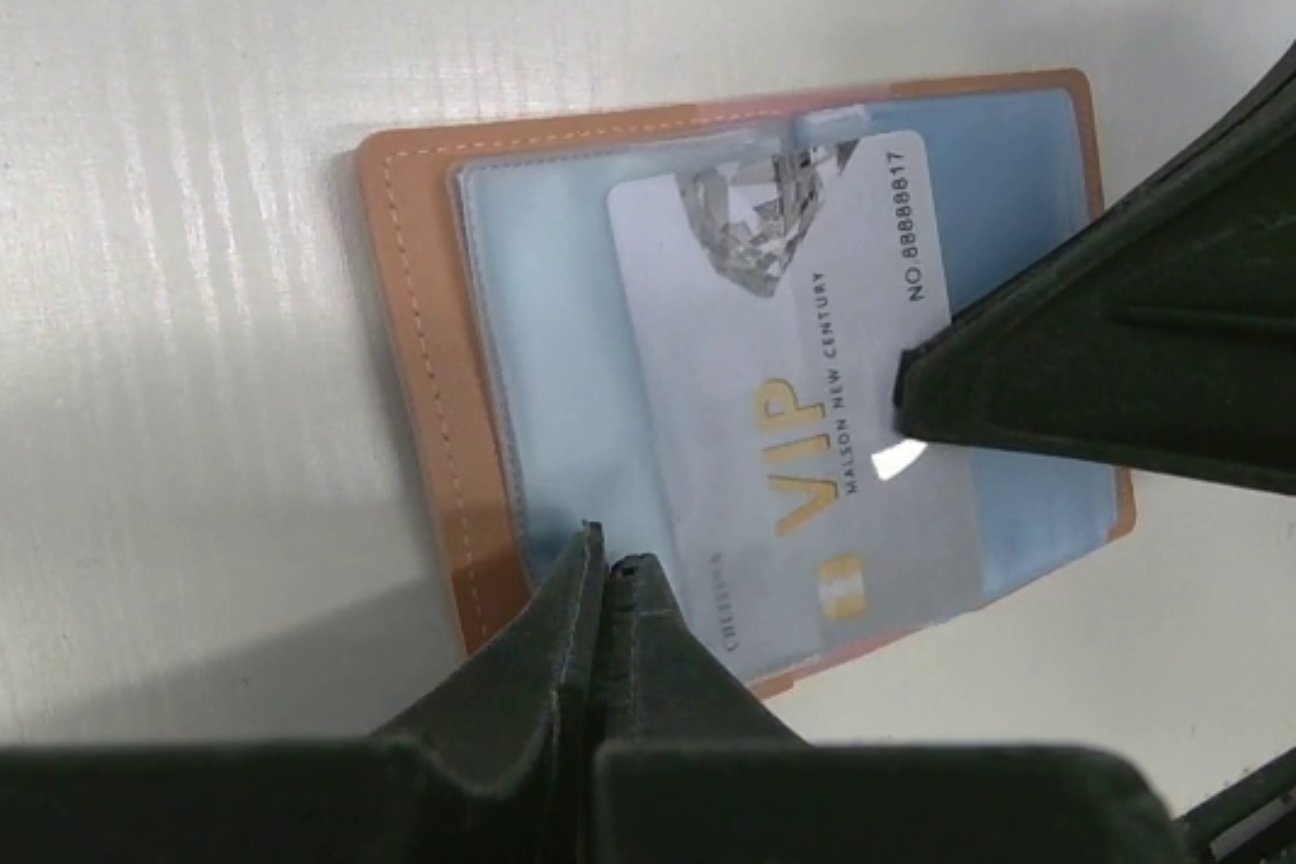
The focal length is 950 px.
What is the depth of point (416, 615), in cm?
14.1
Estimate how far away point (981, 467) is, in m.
0.184
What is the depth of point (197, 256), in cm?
12.3
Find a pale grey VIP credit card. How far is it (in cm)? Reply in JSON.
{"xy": [785, 275], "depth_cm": 15.9}
